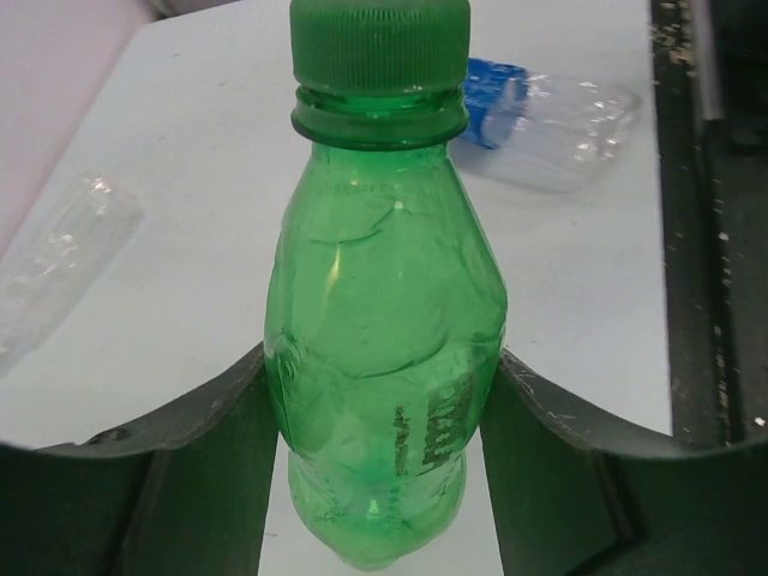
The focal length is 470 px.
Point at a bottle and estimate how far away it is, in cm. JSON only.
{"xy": [547, 131], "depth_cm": 37.9}
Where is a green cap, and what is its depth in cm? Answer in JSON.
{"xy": [355, 47], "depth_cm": 6.6}
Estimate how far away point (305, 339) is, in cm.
9.3
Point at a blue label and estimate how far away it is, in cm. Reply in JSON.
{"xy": [486, 81], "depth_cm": 35.3}
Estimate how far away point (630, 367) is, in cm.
28.4
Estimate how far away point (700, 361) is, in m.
0.273
